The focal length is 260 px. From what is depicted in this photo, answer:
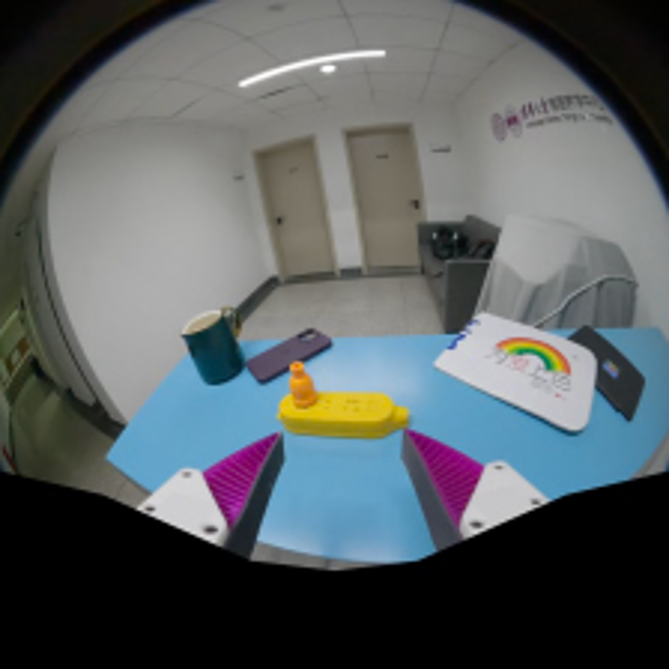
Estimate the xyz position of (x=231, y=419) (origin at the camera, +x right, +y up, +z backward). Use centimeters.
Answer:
(-16.1, -13.3, -36.9)

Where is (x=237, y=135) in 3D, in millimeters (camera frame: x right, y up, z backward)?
(-1391, 2819, -2702)

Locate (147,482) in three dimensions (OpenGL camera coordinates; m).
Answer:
(-0.275, -0.218, -0.255)

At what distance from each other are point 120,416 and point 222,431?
1.737 m

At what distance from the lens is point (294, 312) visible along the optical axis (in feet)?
9.486

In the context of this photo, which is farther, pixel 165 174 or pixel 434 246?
pixel 434 246

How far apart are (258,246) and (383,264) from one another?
183.4 centimetres

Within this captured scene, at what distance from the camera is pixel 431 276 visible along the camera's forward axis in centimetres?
224.1

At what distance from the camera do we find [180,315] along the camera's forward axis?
6.768ft

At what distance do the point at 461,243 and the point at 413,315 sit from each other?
3.020 feet

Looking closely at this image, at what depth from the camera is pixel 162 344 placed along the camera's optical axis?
6.005 ft

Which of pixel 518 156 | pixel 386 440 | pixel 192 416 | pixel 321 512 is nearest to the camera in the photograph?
pixel 321 512

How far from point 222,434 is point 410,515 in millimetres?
280

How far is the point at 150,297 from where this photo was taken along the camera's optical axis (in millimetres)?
1701

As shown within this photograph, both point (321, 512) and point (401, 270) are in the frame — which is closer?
point (321, 512)

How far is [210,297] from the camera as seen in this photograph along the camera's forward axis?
249.9cm

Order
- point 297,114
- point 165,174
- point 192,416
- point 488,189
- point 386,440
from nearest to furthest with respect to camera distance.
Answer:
point 386,440 → point 192,416 → point 165,174 → point 488,189 → point 297,114

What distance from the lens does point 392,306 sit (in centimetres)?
264.2

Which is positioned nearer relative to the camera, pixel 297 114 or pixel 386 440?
pixel 386 440

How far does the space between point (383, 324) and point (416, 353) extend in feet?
6.299

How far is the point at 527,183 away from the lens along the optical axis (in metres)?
1.317

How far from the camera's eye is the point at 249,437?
1.096ft

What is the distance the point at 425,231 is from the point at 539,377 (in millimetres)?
3118
